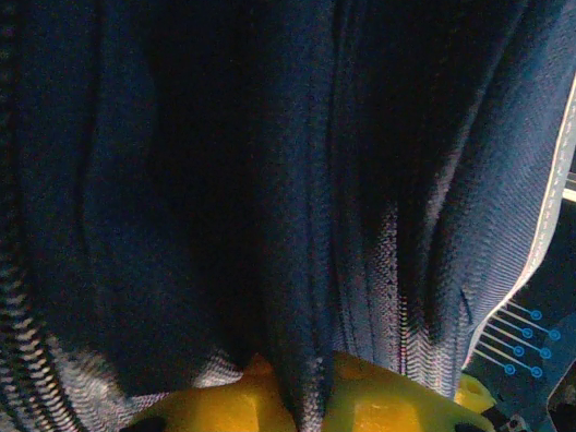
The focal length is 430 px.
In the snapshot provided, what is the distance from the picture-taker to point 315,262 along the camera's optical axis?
7.0cm

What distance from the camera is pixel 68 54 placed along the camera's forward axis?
0.061 metres

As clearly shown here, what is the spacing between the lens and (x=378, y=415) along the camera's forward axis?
2.69 inches

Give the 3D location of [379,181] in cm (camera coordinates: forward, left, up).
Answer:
(8.7, -1.9, 0.7)

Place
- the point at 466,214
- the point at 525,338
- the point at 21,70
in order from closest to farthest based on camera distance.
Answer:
the point at 21,70 → the point at 466,214 → the point at 525,338

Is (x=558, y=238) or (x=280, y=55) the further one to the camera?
(x=558, y=238)

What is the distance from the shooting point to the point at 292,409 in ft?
0.220

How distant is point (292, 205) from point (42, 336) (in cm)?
4.7

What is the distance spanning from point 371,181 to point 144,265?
0.154 ft

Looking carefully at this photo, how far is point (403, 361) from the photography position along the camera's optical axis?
0.101 meters

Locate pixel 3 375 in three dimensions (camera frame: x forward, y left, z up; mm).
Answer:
(70, 46, -26)

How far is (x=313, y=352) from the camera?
7.2 cm

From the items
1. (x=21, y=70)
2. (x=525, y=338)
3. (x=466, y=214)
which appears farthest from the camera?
(x=525, y=338)

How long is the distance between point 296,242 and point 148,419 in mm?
35

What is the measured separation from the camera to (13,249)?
2.53 inches

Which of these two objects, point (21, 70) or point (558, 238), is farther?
point (558, 238)

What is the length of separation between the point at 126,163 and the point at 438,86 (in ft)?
0.187

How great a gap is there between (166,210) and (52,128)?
24 mm

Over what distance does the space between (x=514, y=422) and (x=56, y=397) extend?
11.03 inches

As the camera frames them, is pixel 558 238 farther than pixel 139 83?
Yes

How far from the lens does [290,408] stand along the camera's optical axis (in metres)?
0.067

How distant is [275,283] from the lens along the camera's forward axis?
0.070m

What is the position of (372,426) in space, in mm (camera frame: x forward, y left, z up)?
(65, -13, -32)
